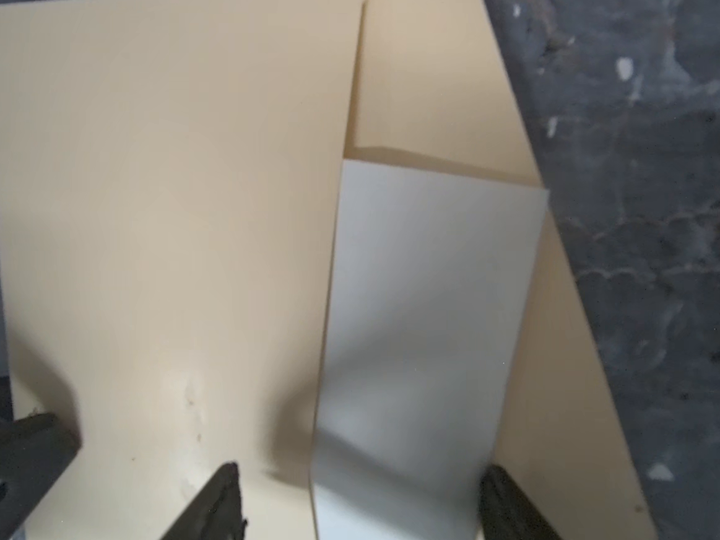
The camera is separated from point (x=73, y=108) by 11.0 centimeters.
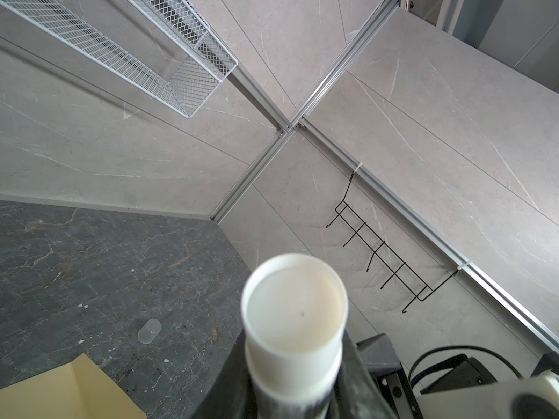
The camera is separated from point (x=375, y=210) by 70.3 centimeters.
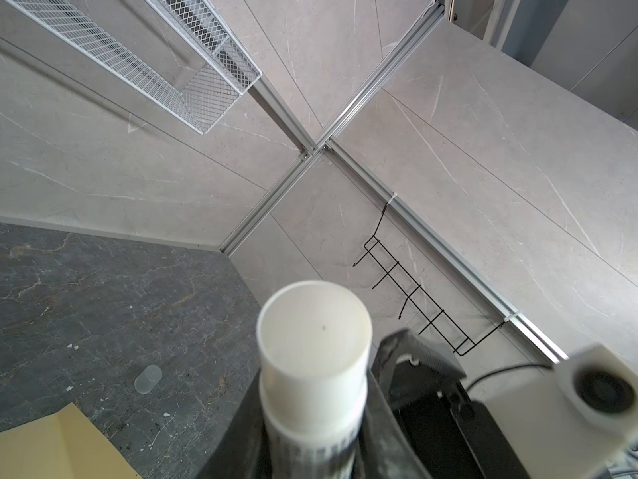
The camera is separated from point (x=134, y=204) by 55.0 centimeters.
